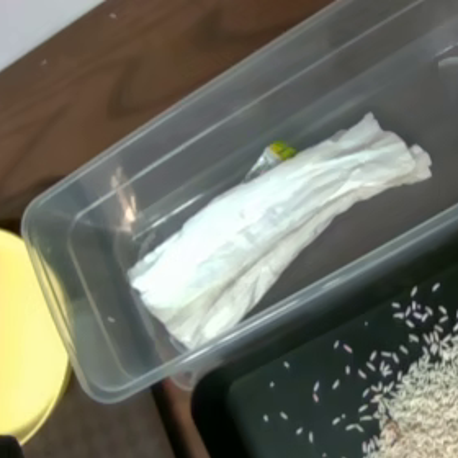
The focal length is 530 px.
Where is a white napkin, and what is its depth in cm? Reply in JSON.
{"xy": [205, 277], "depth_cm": 35.0}
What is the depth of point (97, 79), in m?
0.433
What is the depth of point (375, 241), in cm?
35.6
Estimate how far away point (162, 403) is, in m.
0.392
